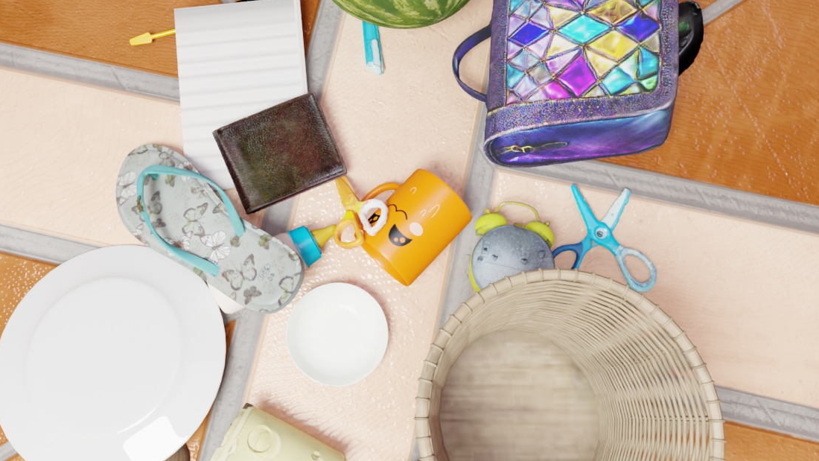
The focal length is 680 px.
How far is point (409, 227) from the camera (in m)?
0.674
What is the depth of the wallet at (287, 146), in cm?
73.8
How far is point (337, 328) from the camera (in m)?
0.691
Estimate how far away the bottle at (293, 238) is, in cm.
71.2
